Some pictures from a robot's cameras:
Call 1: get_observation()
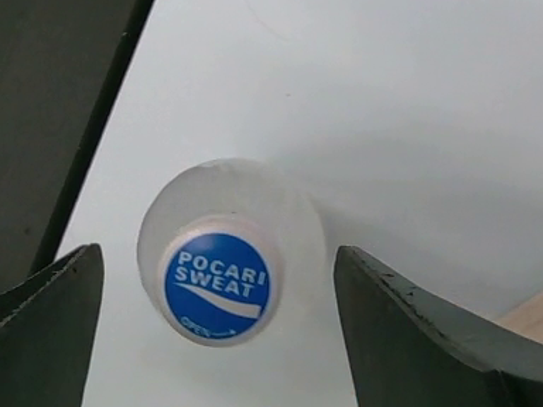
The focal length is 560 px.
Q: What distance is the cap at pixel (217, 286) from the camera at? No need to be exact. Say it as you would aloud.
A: one hundred twenty-five millimetres
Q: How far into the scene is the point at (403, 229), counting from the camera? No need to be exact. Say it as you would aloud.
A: three hundred thirty-two millimetres
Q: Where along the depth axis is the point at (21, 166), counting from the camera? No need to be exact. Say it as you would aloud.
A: three hundred twenty-eight millimetres
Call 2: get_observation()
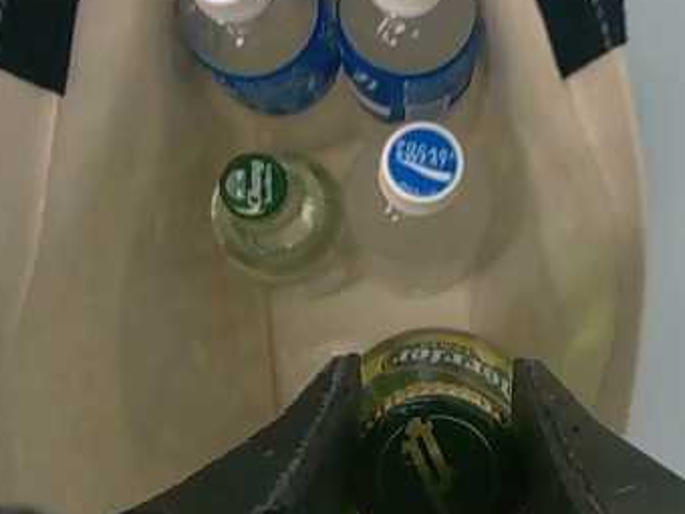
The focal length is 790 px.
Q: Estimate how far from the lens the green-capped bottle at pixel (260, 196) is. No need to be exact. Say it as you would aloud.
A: three hundred twenty millimetres
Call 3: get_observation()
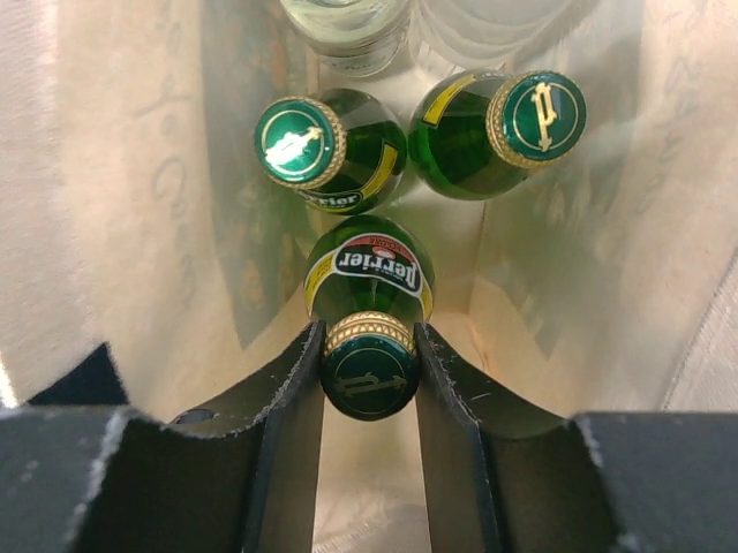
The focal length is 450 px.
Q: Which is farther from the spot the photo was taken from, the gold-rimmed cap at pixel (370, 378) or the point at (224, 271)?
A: the point at (224, 271)
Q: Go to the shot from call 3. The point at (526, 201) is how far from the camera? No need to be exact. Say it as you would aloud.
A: two hundred fifty-two millimetres
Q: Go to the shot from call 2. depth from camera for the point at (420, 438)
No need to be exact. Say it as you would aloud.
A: one hundred twenty-five millimetres
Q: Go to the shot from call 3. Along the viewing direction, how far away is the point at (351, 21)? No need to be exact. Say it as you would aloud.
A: two hundred three millimetres
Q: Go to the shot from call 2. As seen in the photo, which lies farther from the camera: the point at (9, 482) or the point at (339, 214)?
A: the point at (339, 214)
